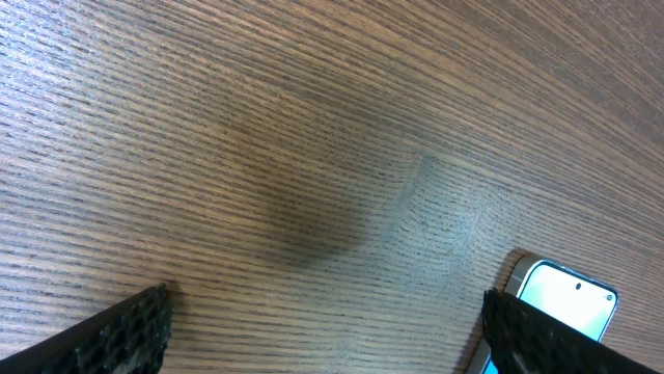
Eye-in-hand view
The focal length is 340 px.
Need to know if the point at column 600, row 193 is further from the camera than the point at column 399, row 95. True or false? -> True
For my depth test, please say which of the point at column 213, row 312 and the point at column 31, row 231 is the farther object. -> The point at column 213, row 312
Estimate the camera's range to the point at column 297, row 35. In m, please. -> 0.099 m
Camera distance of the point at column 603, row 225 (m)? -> 0.168 m
